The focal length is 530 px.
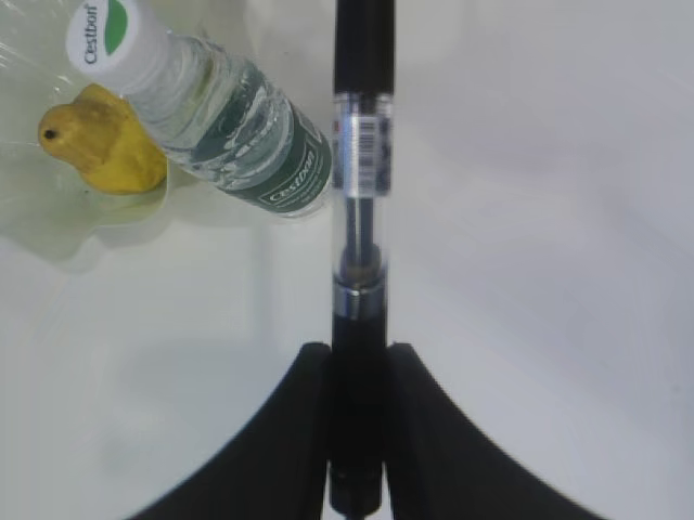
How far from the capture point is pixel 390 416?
9.9 cm

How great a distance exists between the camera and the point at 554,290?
0.286 metres

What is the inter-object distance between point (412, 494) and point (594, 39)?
297 mm

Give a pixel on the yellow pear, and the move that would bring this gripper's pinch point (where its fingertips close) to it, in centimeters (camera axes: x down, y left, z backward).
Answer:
(103, 142), offset (-9.3, 15.1, -20.6)

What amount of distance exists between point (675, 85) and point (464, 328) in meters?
0.170

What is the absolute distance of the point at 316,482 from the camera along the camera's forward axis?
0.087 meters

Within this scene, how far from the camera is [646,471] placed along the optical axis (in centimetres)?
26.0

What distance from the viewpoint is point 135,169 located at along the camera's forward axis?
0.347 m

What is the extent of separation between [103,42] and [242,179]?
88 millimetres

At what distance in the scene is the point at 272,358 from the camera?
33.6 centimetres

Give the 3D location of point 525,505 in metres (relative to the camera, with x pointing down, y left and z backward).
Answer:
(0.031, -0.021, -0.063)

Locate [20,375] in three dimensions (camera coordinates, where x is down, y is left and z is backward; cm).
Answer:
(9.9, 24.5, -40.2)

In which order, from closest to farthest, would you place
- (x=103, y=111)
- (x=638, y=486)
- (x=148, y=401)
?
1. (x=638, y=486)
2. (x=103, y=111)
3. (x=148, y=401)

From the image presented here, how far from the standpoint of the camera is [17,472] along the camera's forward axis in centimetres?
38.9

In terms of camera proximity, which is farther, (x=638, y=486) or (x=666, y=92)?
(x=666, y=92)

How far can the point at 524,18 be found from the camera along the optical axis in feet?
1.039

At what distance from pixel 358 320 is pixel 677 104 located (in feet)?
0.859

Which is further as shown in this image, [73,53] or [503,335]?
[503,335]
